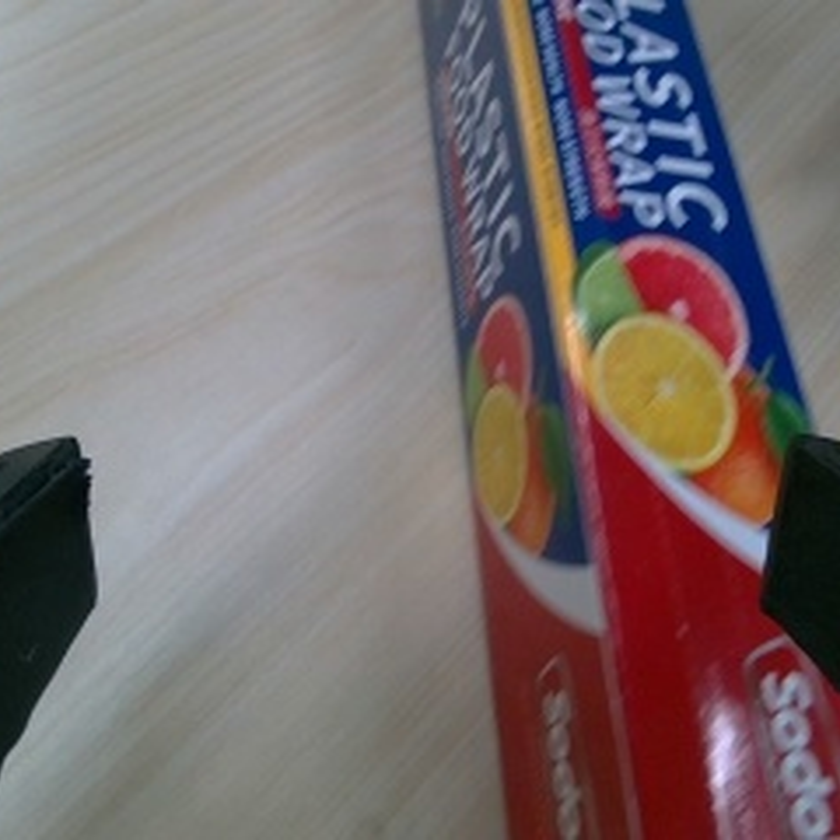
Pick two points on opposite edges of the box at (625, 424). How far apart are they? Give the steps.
Actual size ≈ 6.9 cm
Endpoints: (470, 441), (804, 405)
Size in pixels = sqrt((804 - 470)^2 + (441 - 405)^2) = 336 px
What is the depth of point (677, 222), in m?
0.150
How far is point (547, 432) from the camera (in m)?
0.144
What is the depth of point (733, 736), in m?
0.114
